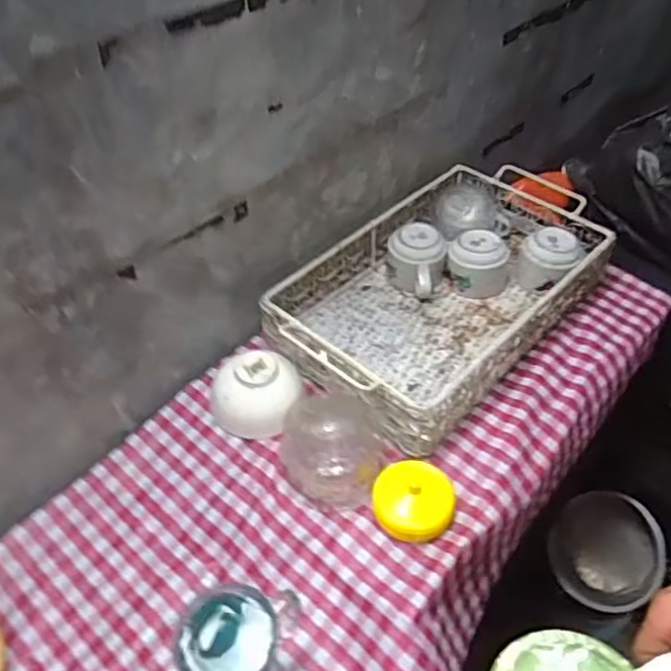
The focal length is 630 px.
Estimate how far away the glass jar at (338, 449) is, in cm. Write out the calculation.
Opposite edges: (332, 388), (332, 510)
Physical span: about 12.8 cm
Span in pixels = 510 - 388 = 122 px
Distance = focal length * physical span / span in pixels = 630 * 12.8 / 122 = 66.1 cm
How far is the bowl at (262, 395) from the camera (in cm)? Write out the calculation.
Opposite edges: (210, 391), (303, 391)
Physical span: about 10.5 cm
Span in pixels = 303 - 210 = 93 px
Distance = focal length * physical span / span in pixels = 630 * 10.5 / 93 = 71.1 cm
